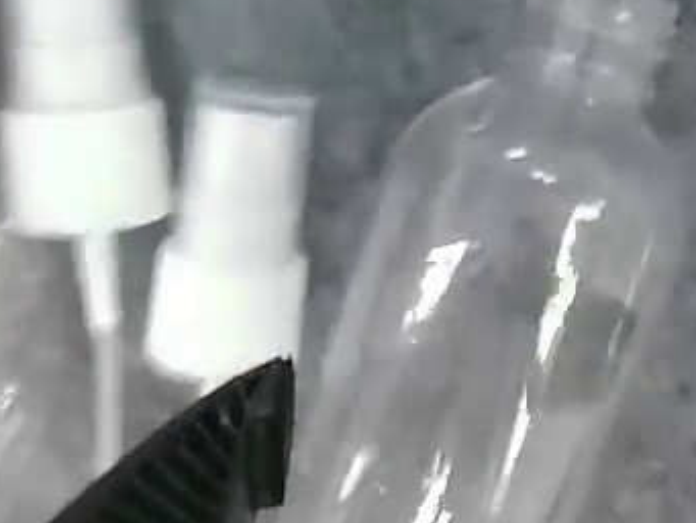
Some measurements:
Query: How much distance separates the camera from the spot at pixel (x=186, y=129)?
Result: ~0.16 m
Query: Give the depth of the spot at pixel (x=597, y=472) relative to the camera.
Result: ~0.17 m
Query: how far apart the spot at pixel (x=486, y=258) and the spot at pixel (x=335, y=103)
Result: ~0.04 m
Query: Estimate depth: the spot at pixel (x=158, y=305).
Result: ~0.15 m
